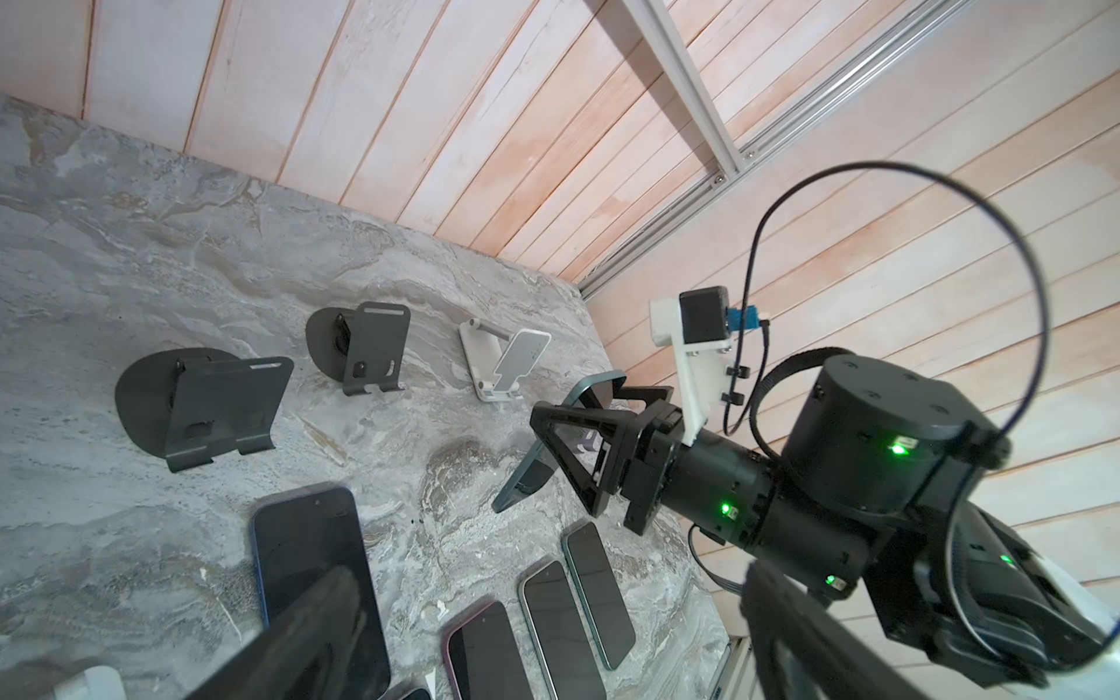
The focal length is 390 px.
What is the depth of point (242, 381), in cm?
24.1
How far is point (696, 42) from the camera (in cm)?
51.4
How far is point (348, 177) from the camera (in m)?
0.479
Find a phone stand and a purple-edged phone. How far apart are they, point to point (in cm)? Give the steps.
Phone stand: at (196, 399), depth ≈ 22.6 cm
Purple-edged phone: at (480, 645), depth ≈ 35.4 cm
Difference across the image ≈ 26.1 cm
Depth difference = 35.4 − 22.6 = 12.8 cm
Distance = √(difference across the image² + depth difference²) = √(26.1² + 12.8²) = 29.1 cm
